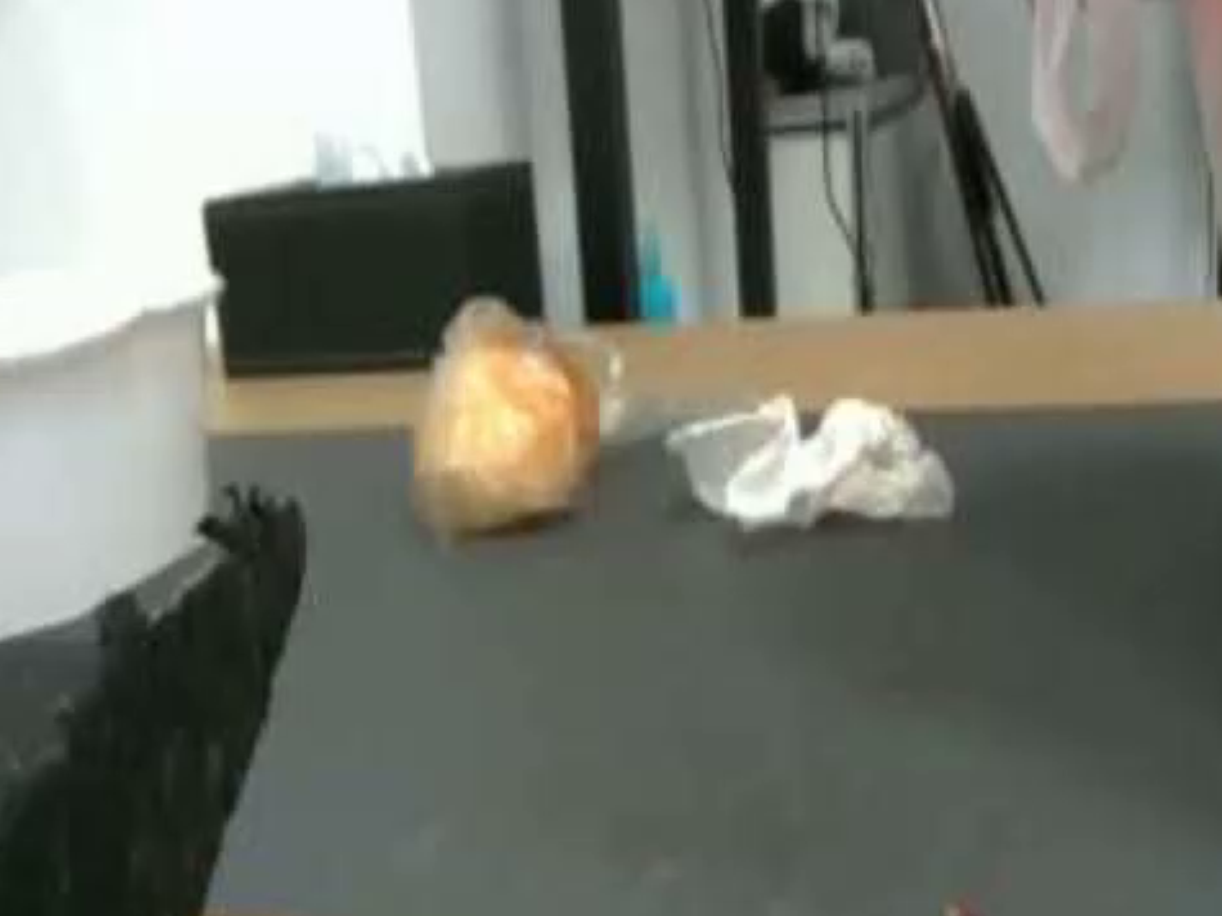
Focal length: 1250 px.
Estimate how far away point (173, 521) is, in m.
0.45
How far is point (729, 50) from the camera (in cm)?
152.5
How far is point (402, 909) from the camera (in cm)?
29.7
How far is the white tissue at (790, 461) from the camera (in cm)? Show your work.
Physical span ≈ 10.8 cm
Opposite edges: (683, 461), (942, 461)
Span in pixels = 942 − 683 = 259 px
Distance = focal length × physical span ÷ span in pixels = 1250 × 10.8 ÷ 259 = 52.1 cm
